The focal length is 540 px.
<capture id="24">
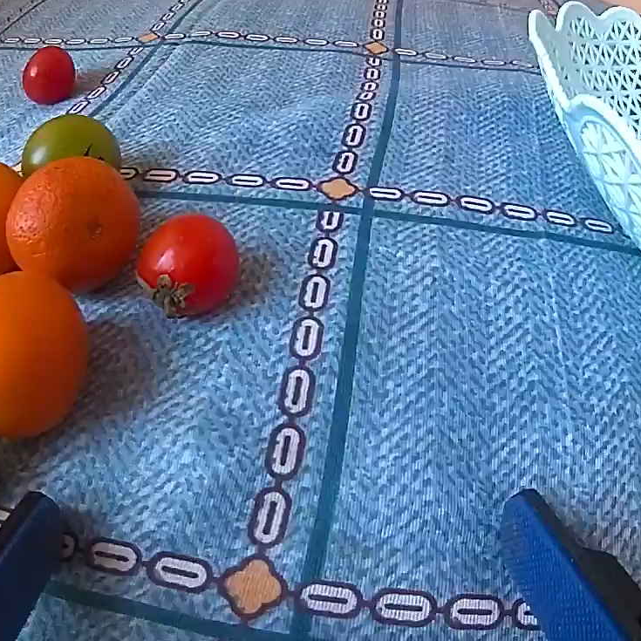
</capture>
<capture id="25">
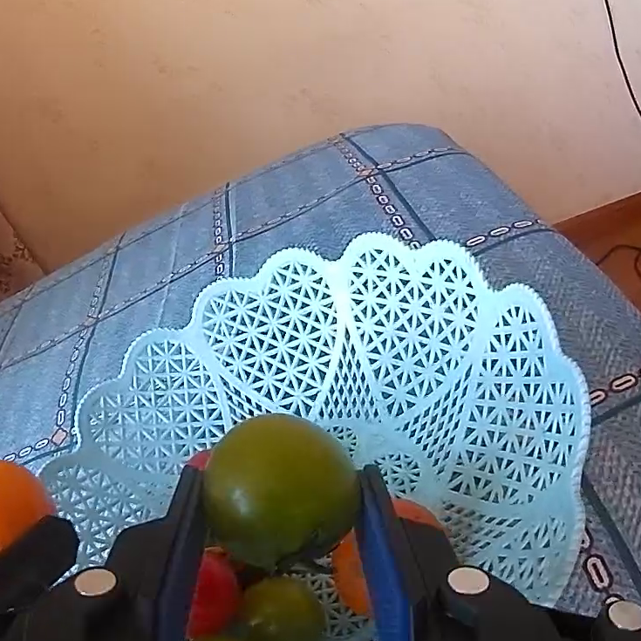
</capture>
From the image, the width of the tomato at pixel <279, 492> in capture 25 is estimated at 3.3 centimetres.
